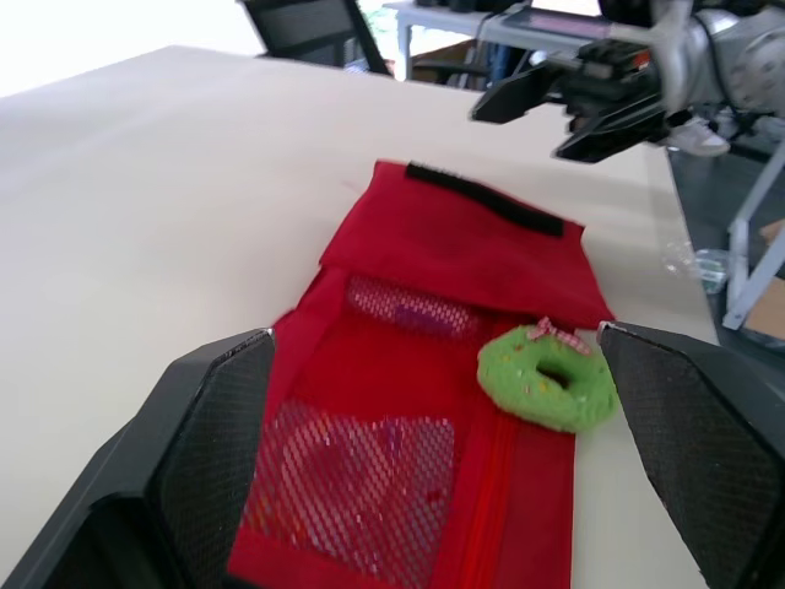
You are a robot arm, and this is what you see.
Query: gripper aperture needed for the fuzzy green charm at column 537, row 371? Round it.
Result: I'd estimate 3 in.
